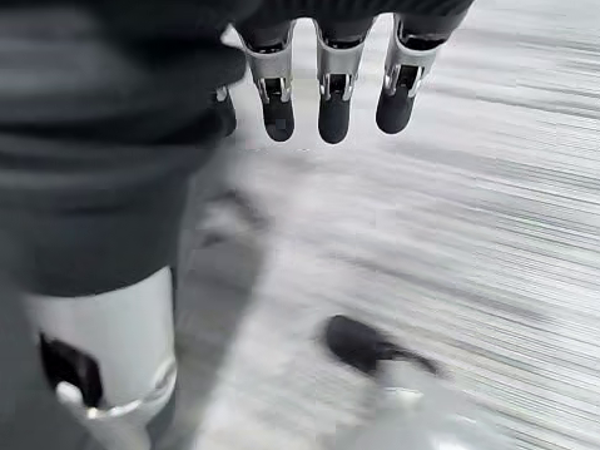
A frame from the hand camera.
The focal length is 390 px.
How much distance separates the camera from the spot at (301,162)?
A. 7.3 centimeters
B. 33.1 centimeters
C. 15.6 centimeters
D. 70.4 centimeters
D
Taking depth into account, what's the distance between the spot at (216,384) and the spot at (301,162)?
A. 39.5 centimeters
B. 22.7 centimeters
A
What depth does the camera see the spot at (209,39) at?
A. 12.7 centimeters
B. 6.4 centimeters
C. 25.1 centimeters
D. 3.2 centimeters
B
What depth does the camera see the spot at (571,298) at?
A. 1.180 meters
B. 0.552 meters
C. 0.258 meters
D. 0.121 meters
B
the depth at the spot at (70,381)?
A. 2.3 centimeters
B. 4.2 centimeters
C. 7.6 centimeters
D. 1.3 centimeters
C
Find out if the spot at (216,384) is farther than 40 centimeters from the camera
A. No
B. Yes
B
